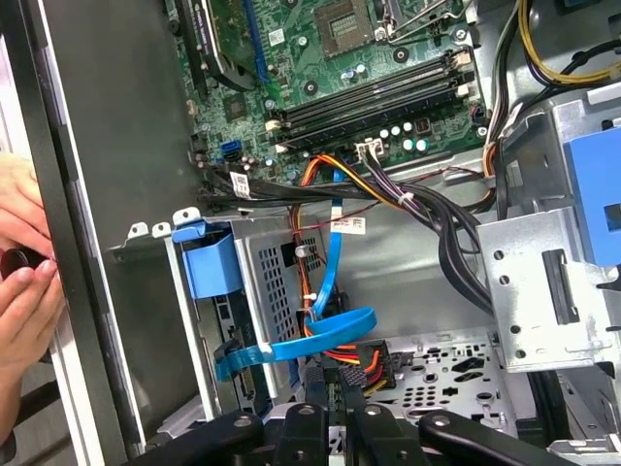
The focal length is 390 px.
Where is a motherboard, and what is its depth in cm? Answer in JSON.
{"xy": [292, 82], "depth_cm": 32.5}
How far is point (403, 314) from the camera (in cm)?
32.8
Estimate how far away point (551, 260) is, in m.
0.14
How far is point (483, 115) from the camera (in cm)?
27.6
